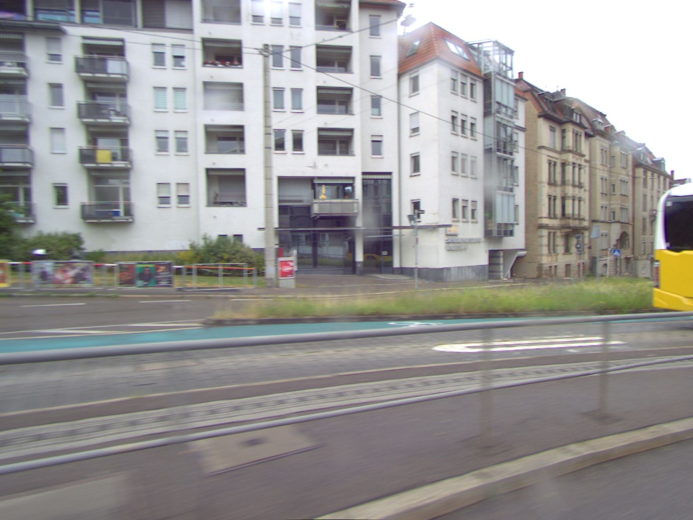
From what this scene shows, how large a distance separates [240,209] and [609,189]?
48.3 m

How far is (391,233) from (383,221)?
90.1 inches

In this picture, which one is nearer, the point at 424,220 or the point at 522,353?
the point at 522,353

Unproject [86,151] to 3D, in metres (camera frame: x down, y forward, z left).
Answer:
(-6.71, 27.12, 16.76)

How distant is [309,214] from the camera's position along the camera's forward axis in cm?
3064

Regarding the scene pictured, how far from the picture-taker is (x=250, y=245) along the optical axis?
29.0 m

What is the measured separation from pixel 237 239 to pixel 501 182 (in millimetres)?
22231

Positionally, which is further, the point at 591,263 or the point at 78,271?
the point at 591,263

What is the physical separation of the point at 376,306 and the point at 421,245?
20877 millimetres

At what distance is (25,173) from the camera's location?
27046 millimetres

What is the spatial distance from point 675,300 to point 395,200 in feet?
73.8

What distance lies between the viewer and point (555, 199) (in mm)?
43328

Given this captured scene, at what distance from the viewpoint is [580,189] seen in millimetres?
45366

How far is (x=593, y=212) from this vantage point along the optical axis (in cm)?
5117

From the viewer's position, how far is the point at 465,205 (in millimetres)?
32135

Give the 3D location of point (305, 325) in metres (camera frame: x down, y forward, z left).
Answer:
(1.36, 9.23, 0.90)

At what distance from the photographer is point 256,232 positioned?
29.1 meters

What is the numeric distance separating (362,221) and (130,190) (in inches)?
633

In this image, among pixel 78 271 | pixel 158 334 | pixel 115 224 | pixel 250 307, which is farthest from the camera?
pixel 115 224

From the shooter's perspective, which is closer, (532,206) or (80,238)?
(80,238)

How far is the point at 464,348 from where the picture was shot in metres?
7.11

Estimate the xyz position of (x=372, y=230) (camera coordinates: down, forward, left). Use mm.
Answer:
(-2102, 31610, -1920)

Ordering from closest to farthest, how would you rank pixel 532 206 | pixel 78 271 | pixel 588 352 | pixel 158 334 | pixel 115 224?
pixel 588 352 < pixel 158 334 < pixel 78 271 < pixel 115 224 < pixel 532 206
